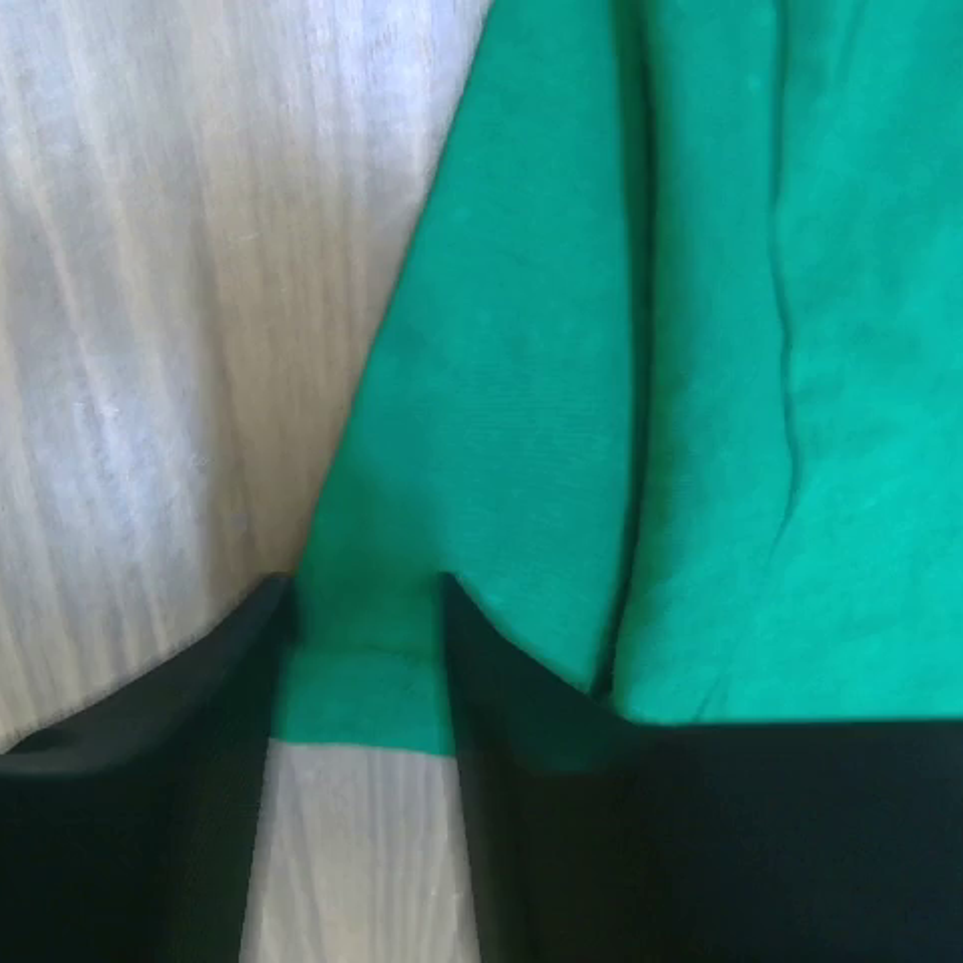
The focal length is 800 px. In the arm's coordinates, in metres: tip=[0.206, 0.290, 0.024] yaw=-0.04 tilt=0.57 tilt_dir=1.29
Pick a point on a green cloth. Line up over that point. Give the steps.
Green cloth: pixel (831, 556)
Going straight down, the gripper lands at: (358, 586)
Gap right in the picture ≈ 0.097 m
Gap up in the picture ≈ 0.000 m
Picture right, in the arm's axes = (cos(yaw), sin(yaw)) = (cos(-0.04), sin(-0.04)) = (0.999, -0.040)
Picture up, in the arm's axes = (-sin(yaw), cos(yaw)) = (0.040, 0.999)
Move = gap right · picture right + gap up · picture up = 0.097 · (0.999, -0.040) + 0.000 · (0.040, 0.999) = (0.097, -0.004) m
New position = tip + move = (0.206, 0.290) + (0.097, -0.004) = (0.303, 0.286) m
Distance to move = √(0.097² + (-0.004)²) = 0.097 m
Lined up already (within 0.02 m)? 0.097 ≥ 0.02, so no
